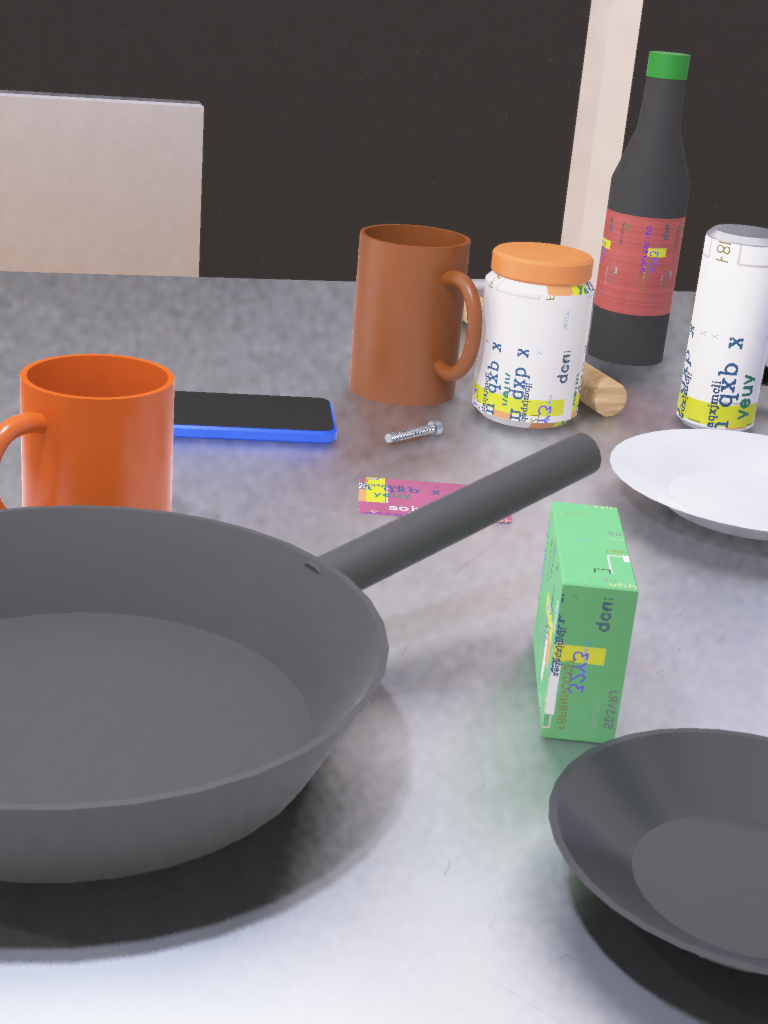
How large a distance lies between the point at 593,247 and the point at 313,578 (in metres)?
2.047

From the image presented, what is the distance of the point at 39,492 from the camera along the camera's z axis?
26.91 inches

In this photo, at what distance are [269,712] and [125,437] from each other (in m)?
0.174

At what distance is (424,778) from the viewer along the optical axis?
0.538 meters

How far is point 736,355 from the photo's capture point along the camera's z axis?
0.934 metres

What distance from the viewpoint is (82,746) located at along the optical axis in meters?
0.532

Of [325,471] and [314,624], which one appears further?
[325,471]

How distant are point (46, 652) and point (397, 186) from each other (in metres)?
3.305

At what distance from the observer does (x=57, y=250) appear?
2.314 m

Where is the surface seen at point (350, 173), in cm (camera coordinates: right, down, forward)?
(-8.8, -89.4, 372.0)

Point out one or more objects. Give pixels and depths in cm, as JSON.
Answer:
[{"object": "mug", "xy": [412, 315], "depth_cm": 93.7}, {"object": "can", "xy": [727, 331], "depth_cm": 92.9}]

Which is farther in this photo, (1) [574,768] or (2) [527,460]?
(2) [527,460]

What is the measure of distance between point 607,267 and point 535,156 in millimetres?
2852

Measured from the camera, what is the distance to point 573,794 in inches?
19.69

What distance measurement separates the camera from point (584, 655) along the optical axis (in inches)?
21.92

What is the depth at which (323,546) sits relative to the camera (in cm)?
73.2

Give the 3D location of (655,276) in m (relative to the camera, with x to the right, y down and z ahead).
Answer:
(0.207, -0.180, 1.074)
